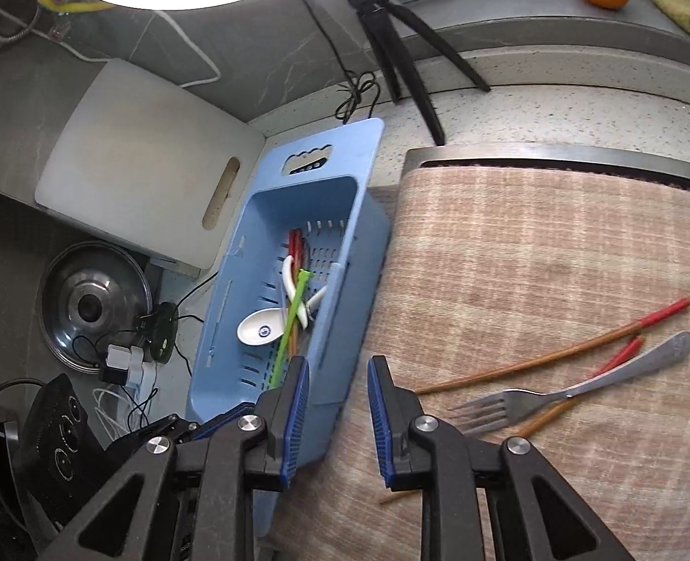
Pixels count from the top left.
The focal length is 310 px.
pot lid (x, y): (94, 304)
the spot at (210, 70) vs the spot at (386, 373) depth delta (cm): 25.3
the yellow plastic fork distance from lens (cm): no yellow plastic fork in view
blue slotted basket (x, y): (237, 289)
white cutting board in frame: yes
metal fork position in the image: (568, 394)
